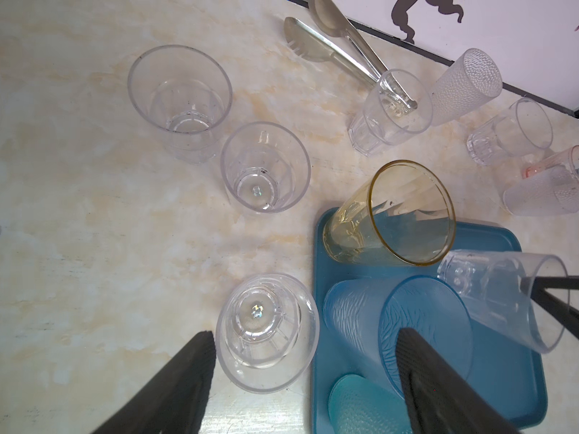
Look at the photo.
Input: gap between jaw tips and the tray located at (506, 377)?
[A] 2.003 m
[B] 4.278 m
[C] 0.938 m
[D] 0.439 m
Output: [D] 0.439 m
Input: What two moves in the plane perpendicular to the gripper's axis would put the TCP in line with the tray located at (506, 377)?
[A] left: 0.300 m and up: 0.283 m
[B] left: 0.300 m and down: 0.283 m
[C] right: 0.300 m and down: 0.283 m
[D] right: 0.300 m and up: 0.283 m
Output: [C] right: 0.300 m and down: 0.283 m
